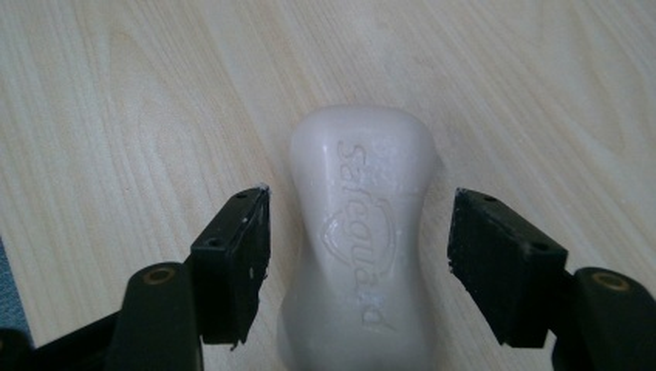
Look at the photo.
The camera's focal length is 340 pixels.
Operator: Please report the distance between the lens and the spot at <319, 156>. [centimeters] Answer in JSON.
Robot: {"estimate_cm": 11}
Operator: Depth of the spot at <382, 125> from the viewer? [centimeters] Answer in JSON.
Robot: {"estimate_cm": 11}
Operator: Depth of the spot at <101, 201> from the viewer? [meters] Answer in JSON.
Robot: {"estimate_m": 0.13}
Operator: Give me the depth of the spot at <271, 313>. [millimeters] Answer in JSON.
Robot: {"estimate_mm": 128}
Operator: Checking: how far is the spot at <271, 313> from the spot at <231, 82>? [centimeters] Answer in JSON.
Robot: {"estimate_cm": 10}
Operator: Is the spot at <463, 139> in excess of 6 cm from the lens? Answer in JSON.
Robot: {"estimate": true}
